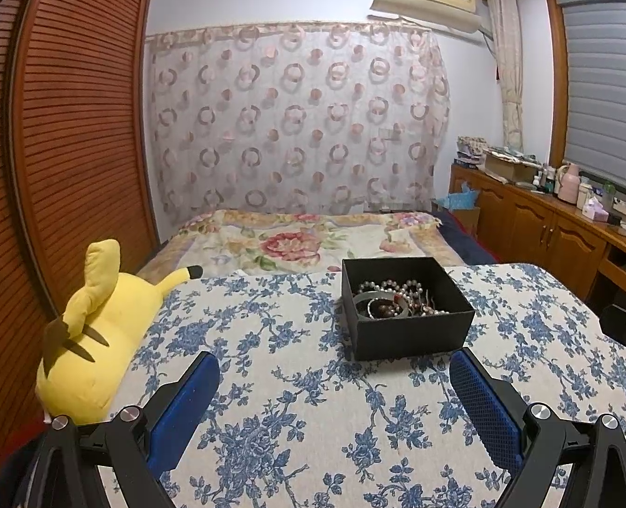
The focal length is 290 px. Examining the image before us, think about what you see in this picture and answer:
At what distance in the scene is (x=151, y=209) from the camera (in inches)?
47.41

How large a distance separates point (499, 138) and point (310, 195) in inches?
65.81

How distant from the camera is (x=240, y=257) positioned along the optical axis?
1.110m

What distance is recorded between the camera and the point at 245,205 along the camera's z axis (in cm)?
216.2

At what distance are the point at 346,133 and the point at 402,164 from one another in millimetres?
496

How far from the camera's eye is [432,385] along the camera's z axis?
24.5 centimetres

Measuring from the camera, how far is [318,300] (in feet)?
1.263

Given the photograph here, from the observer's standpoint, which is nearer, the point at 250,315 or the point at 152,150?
the point at 250,315

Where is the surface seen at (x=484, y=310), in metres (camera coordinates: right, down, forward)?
(0.238, 0.077, 0.344)

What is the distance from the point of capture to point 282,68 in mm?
1753

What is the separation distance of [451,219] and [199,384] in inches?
62.86

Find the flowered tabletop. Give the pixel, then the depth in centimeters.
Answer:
[316, 421], 21.9 centimeters

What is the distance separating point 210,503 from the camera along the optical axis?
0.144 metres

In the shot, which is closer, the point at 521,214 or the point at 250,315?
the point at 250,315

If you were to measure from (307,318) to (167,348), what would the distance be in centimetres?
17.9

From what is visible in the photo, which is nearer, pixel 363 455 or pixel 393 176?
pixel 363 455

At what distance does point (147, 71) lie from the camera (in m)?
1.607

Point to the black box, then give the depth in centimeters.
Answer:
(408, 335), 26.6 centimeters

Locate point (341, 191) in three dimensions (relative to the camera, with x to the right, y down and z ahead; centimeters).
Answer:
(21.5, -48.6, 218.1)
